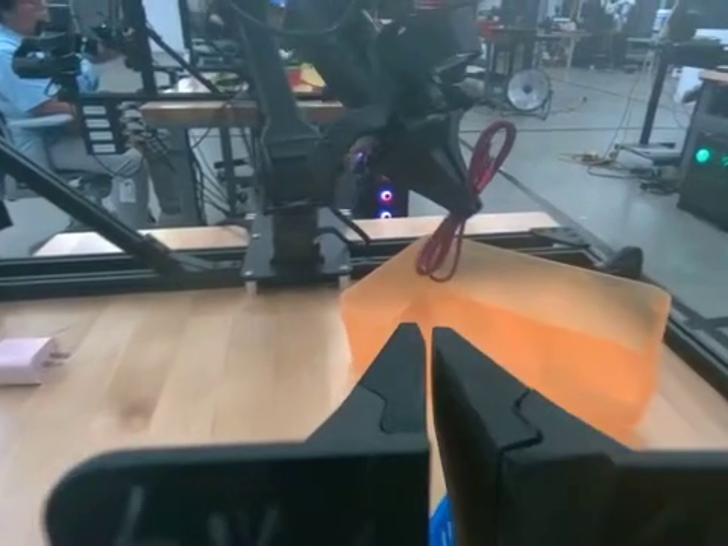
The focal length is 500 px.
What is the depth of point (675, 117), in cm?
397.9
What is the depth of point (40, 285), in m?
0.541
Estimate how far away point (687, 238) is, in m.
2.802
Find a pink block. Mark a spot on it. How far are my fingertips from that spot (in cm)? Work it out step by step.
Where the fingertips would meet: pixel (443, 356), depth ≈ 10.9 cm
Pink block: pixel (11, 364), depth ≈ 40.7 cm
Forward = object depth - fingertip depth = 40.7 - 10.9 = 29.8 cm
Right of the fingertips ≈ -32.9 cm
Down from the fingertips ≈ 5.8 cm
Straight-line distance = sqrt(forward^2 + right^2 + down^2) = sqrt(29.8^2 + (-32.9)^2 + 5.8^2) = 44.8 cm
